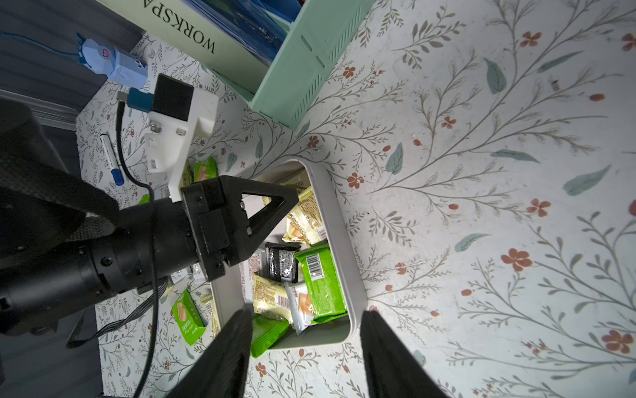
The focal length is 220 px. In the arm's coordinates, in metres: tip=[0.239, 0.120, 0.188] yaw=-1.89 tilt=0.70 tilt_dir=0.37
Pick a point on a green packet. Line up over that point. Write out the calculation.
Green packet: pixel (316, 266)
Where the gripper would land: (384, 251)
Offset right in the picture ≈ -0.061 m
Offset up in the picture ≈ -0.013 m
Picture right, in the arm's axes = (cos(yaw), sin(yaw)) = (cos(-1.89), sin(-1.89)) = (-0.314, -0.949)
Picture up, in the arm's axes = (-sin(yaw), cos(yaw)) = (0.949, -0.314)
Move = offset right × picture right + offset up × picture up = -0.061 × (-0.314, -0.949) + (-0.013) × (0.949, -0.314) = (0.007, 0.062) m
Goal = tip + move = (0.239, 0.120) + (0.007, 0.062) = (0.246, 0.182) m
Length of the move = √(0.007² + 0.062²) = 0.062 m
Already lined up (within 0.02 m)? 0.062 ≥ 0.02, so no
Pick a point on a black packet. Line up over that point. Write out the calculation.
Black packet: pixel (281, 270)
Where the gripper would land: (384, 251)
Offset right in the picture ≈ -0.127 m
Offset up in the picture ≈ -0.031 m
Picture right, in the arm's axes = (cos(yaw), sin(yaw)) = (cos(-1.89), sin(-1.89)) = (-0.314, -0.949)
Picture up, in the arm's axes = (-sin(yaw), cos(yaw)) = (0.949, -0.314)
Move = offset right × picture right + offset up × picture up = -0.127 × (-0.314, -0.949) + (-0.031) × (0.949, -0.314) = (0.010, 0.130) m
Goal = tip + move = (0.239, 0.120) + (0.010, 0.130) = (0.249, 0.250) m
Length of the move = √(0.010² + 0.130²) = 0.130 m
Already lined up (within 0.02 m)? 0.130 ≥ 0.02, so no
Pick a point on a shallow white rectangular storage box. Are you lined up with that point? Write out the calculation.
Shallow white rectangular storage box: pixel (334, 332)
Where the gripper would land: (384, 251)
Offset right in the picture ≈ -0.044 m
Offset up in the picture ≈ -0.075 m
Picture right, in the arm's axes = (cos(yaw), sin(yaw)) = (cos(-1.89), sin(-1.89)) = (-0.314, -0.949)
Picture up, in the arm's axes = (-sin(yaw), cos(yaw)) = (0.949, -0.314)
Move = offset right × picture right + offset up × picture up = -0.044 × (-0.314, -0.949) + (-0.075) × (0.949, -0.314) = (-0.057, 0.065) m
Goal = tip + move = (0.239, 0.120) + (-0.057, 0.065) = (0.182, 0.185) m
Length of the move = √((-0.057)² + 0.065²) = 0.086 m
Lined up (within 0.02 m)? 0.086 ≥ 0.02, so no
